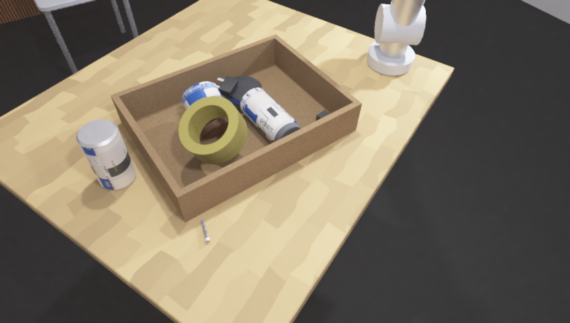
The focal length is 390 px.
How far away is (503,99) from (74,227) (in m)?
2.298

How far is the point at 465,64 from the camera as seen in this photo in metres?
2.449

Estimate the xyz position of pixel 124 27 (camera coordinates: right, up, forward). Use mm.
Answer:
(-1059, 878, 2565)

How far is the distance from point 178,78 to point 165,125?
0.104 m

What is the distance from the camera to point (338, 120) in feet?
2.499

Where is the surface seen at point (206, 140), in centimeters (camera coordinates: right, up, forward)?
(-16.0, 4.3, 79.9)

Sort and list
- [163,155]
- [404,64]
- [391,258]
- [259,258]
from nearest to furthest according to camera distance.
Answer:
[259,258] < [163,155] < [404,64] < [391,258]

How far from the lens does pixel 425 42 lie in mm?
2596

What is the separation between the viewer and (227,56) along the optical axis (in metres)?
0.869

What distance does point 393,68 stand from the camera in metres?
0.940

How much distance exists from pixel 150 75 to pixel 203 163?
32.1 cm

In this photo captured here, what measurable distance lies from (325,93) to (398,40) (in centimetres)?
22.6

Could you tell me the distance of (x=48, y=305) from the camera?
4.650ft

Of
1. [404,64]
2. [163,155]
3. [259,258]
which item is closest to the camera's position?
[259,258]

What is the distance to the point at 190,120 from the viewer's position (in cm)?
69.0

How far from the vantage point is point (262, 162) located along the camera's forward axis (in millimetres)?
698

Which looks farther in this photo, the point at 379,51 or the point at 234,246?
the point at 379,51

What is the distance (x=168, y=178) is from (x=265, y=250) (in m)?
0.199

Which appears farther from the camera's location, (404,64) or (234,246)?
(404,64)

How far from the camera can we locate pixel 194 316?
573mm

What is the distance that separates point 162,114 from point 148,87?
0.069m

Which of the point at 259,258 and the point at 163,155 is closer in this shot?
the point at 259,258

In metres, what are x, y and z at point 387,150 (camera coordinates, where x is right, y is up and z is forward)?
(0.210, 0.023, 0.797)
